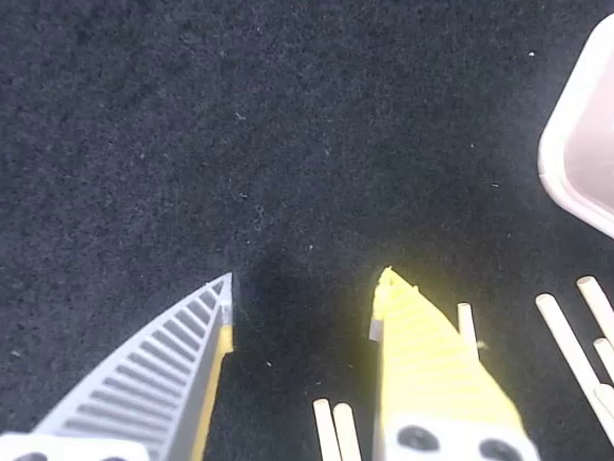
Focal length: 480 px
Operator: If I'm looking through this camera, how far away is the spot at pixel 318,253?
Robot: Looks like 14.5 centimeters.
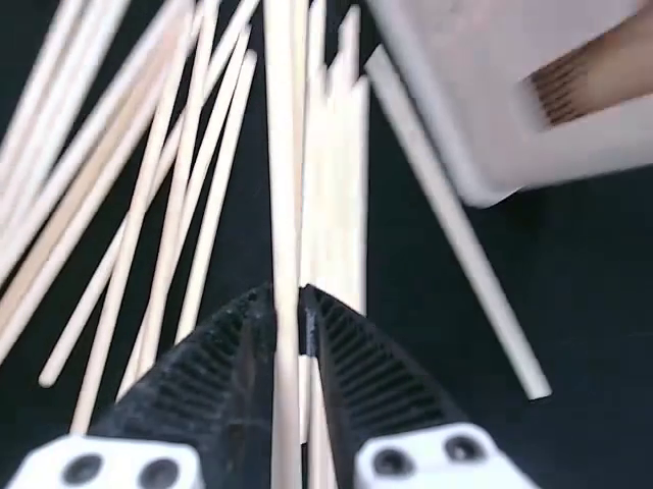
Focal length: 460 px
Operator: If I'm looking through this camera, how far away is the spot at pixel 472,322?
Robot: Looks like 22.9 centimeters.
